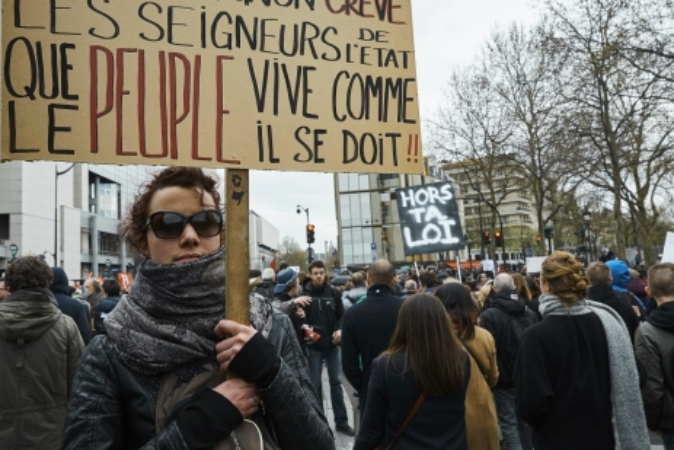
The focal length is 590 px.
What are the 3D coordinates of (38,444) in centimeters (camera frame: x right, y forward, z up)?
(-189, 373, -139)

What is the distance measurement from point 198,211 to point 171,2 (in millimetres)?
810

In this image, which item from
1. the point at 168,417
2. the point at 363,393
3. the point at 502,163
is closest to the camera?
the point at 168,417

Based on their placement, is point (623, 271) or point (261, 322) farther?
point (623, 271)

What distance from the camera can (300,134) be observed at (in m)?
2.25

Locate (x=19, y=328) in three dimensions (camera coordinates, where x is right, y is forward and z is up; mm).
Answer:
(-2074, 3833, -674)

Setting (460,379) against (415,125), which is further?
(460,379)

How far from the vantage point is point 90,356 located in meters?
1.73

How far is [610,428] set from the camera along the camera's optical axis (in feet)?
11.9

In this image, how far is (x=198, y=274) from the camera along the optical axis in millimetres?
1845

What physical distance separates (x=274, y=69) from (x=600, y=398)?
2.83 metres

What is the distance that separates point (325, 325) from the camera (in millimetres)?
7983

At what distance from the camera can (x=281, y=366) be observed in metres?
1.73

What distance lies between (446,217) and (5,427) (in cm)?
671

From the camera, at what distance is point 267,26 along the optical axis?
226 centimetres

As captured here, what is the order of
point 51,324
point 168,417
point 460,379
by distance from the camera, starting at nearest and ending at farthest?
point 168,417 < point 460,379 < point 51,324

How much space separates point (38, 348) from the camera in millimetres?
3914

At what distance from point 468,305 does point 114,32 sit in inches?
130

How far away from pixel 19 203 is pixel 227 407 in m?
53.8

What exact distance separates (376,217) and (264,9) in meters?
63.0

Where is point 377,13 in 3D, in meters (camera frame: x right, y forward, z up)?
(0.17, 2.49, 0.91)

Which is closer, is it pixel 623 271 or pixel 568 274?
pixel 568 274

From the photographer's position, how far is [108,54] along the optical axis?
2041mm
